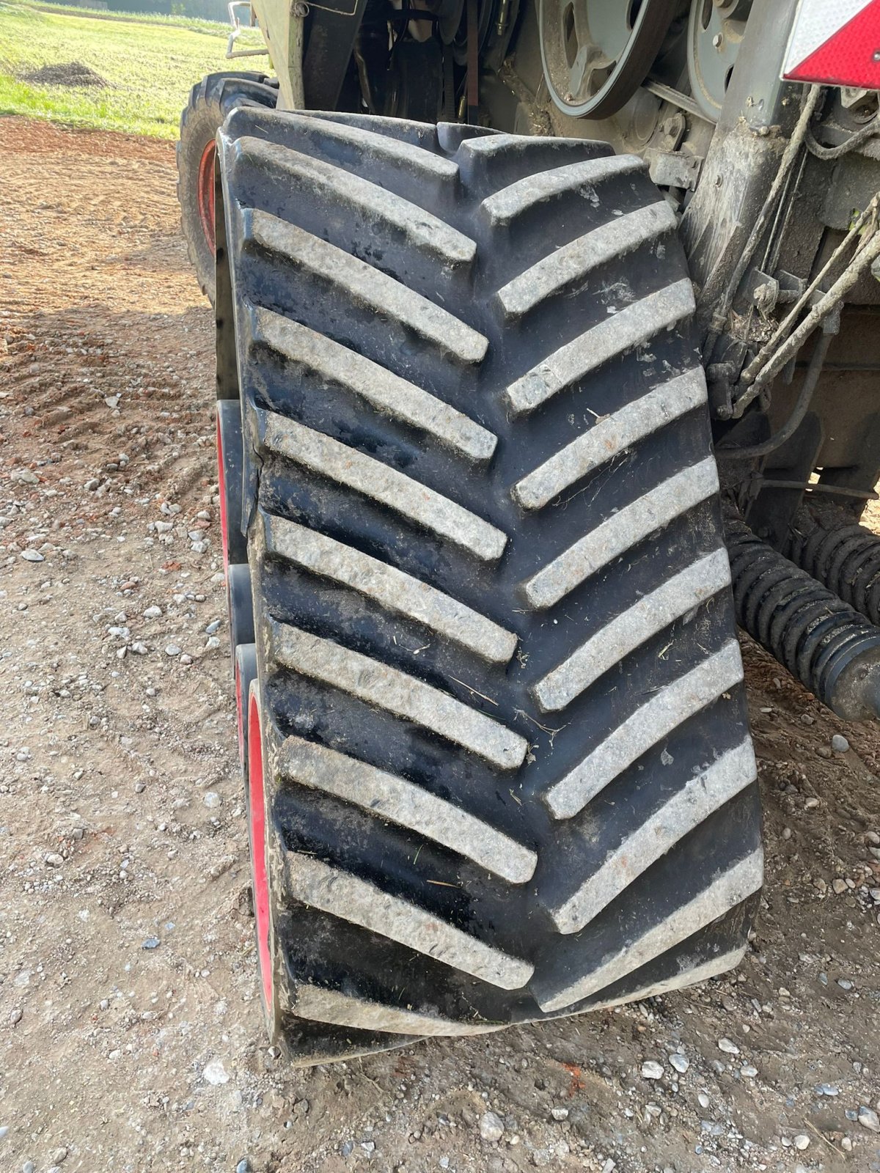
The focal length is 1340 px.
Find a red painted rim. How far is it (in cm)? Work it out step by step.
Location: (259, 848)
Edge pixels: (252, 689), (269, 1015)
Apparent size = sqrt((269 - 252)^2 + (1015 - 689)^2) = 326 px
Actual size: about 45.0 cm
Distance from the camera = focal length * actual size / apparent size = 1340 * 45.0 / 326 = 185.0 cm
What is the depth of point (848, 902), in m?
2.21
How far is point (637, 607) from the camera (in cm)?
158.4
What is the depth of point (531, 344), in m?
1.63
